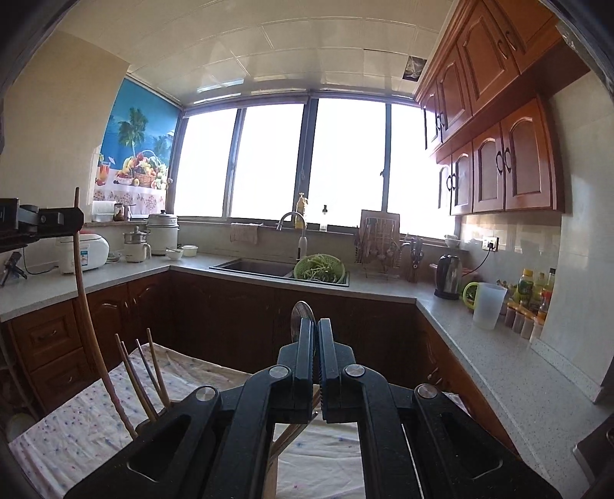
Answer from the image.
For the surface at (241, 136) versus the surface at (228, 308), closer to the camera is the surface at (228, 308).
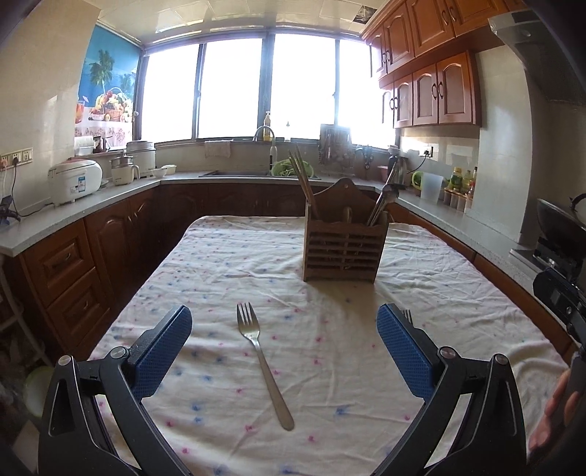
For the surface at (210, 285) versus the surface at (177, 388), closer to the camera is the surface at (177, 388).
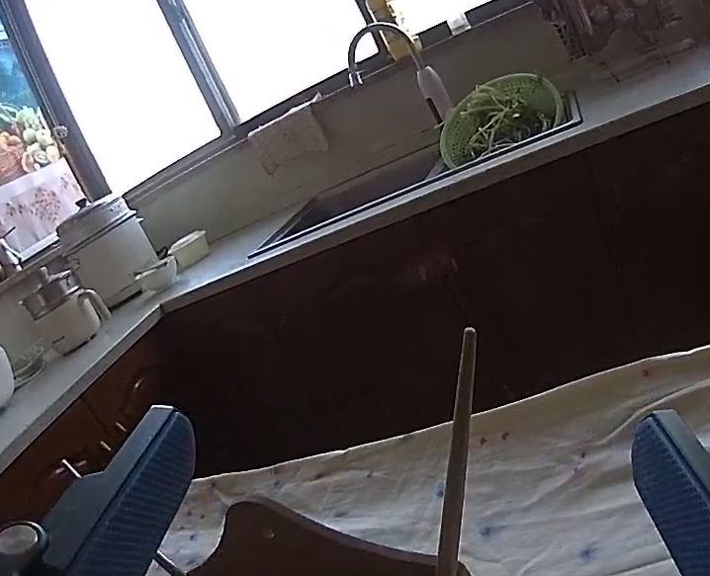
For the surface at (619, 179) versus the surface at (100, 41), closer to the camera is the surface at (619, 179).
